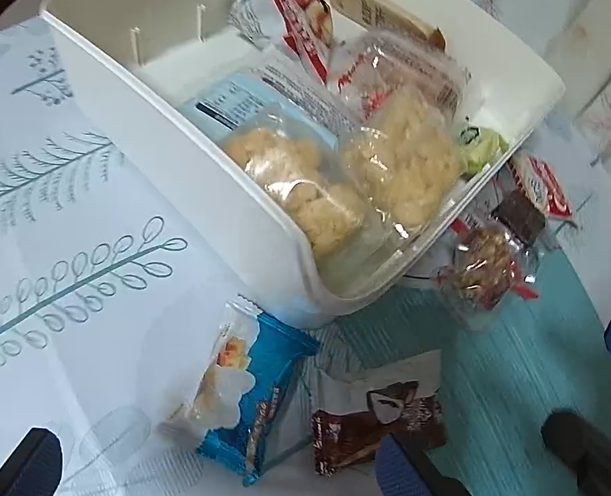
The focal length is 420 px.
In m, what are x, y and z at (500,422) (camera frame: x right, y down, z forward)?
(0.126, 0.099, 0.225)

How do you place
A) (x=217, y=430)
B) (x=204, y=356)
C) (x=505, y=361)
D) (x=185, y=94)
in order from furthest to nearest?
(x=185, y=94) > (x=505, y=361) > (x=204, y=356) > (x=217, y=430)

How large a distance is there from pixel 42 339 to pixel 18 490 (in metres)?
0.132

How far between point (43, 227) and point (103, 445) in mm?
127

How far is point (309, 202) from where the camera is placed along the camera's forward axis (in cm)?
19.2

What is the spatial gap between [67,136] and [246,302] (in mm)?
163

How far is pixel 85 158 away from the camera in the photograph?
23.2 cm

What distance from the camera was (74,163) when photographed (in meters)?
0.229

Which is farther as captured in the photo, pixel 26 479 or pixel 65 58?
pixel 65 58

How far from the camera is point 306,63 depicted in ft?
0.952

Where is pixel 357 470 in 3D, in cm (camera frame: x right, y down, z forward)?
(3.0, 10.9, 18.9)

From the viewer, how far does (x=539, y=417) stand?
23.5 centimetres

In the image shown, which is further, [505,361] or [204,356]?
[505,361]

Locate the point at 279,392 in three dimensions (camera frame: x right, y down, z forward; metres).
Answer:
(-0.010, 0.064, 0.179)

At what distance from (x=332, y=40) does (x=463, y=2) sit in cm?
13.7

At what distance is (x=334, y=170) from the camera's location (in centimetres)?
20.5

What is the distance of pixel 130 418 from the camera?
172 millimetres

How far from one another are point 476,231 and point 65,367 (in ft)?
0.828

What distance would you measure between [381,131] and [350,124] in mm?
48

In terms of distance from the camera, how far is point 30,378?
6.51 inches

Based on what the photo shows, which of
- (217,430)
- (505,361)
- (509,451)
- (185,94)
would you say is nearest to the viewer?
(217,430)

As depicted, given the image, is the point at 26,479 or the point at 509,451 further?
the point at 509,451

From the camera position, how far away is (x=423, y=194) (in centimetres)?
21.9
